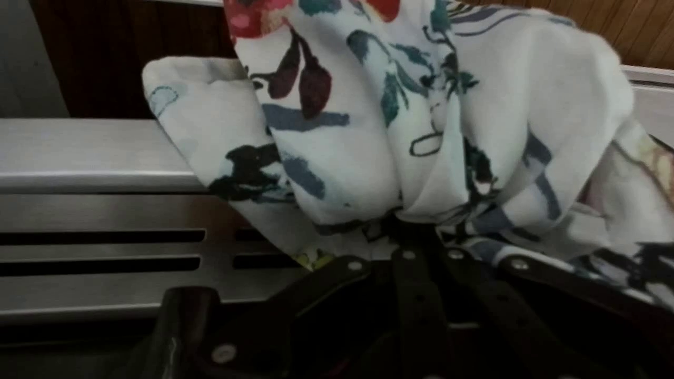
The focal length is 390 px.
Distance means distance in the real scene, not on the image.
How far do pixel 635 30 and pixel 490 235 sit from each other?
44.08 inches

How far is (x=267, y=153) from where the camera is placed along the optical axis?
0.120 m

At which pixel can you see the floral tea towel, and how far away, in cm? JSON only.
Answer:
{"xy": [363, 115], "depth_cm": 11.4}

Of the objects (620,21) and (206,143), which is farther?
(620,21)

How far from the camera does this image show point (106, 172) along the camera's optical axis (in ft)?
0.433

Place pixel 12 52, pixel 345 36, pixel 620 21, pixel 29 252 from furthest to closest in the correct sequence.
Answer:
pixel 620 21
pixel 12 52
pixel 29 252
pixel 345 36

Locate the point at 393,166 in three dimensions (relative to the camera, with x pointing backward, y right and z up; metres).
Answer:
(-0.115, 0.016, 0.007)

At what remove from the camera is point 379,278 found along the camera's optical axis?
4.82 inches

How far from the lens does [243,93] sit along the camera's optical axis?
12.7 centimetres

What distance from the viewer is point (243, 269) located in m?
0.169

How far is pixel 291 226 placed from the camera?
0.449 ft

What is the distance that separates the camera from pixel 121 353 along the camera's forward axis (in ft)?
0.484

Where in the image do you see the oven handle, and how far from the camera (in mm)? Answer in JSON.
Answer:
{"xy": [95, 152], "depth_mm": 138}

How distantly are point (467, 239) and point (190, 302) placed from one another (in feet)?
0.296

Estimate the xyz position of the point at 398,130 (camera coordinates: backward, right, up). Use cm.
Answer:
(-11.0, 1.7, 1.7)

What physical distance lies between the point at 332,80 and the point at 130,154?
81mm

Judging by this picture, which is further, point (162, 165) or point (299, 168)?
point (162, 165)

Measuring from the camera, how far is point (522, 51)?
12.0cm

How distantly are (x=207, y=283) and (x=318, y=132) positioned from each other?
3.43 inches
